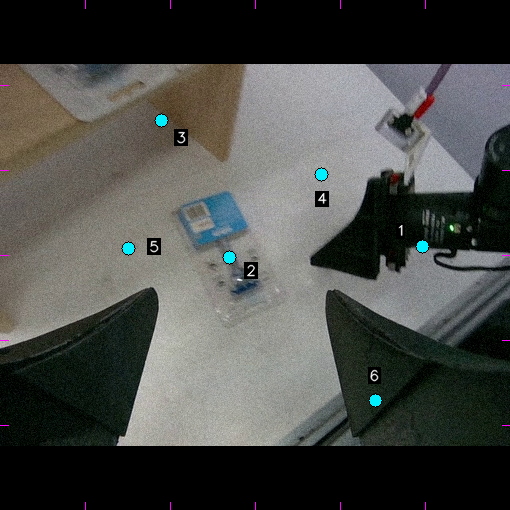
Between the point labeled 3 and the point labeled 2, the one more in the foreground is the point labeled 2.
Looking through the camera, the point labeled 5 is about 43.7 cm away.
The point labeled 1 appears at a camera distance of 30.5 cm.
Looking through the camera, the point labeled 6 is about 9.0 cm away.
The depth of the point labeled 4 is 56.2 cm.
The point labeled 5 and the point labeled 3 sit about 24.6 cm from each other.
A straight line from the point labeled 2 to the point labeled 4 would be 23.9 cm long.
